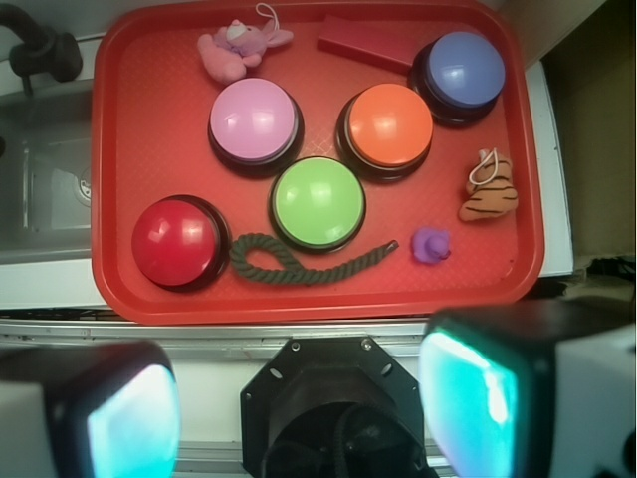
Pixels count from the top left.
Which horizontal direction in the image must a gripper holding the red block at column 367, row 47 go to deliver it to the pink plush toy, right or left?

left

Taking the top-left corner as the origin, which would have the minimum y pixel coordinate, the red block at column 367, row 47 or the pink button at column 254, row 121?

the red block

If a tool must reach the red block at column 367, row 47 from the side facing the pink plush toy, is that left or right, from the camera's view?

left

